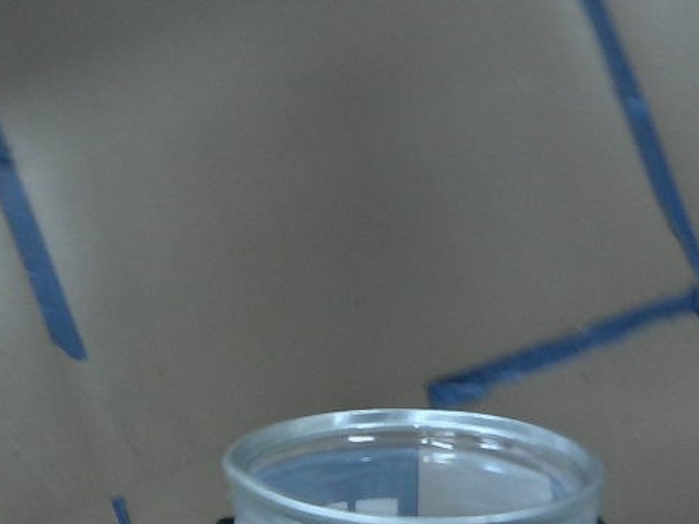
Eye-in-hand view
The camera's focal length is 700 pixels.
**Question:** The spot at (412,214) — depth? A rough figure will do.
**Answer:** 26 centimeters

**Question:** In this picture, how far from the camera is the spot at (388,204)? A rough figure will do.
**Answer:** 26 centimeters

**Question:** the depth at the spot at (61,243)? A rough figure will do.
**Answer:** 25 centimeters

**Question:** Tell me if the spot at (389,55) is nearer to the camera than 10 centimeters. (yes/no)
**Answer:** no

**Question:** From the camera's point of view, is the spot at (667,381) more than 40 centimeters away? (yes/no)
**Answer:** no

